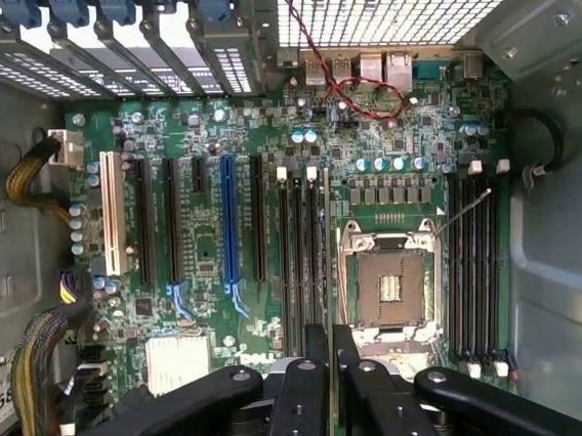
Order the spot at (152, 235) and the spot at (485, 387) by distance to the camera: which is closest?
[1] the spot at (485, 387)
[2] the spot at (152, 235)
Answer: 1
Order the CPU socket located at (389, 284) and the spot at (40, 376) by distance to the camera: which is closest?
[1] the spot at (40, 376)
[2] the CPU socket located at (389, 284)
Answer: 1
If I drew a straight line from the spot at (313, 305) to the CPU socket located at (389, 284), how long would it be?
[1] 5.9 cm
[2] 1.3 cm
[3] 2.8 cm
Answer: 1
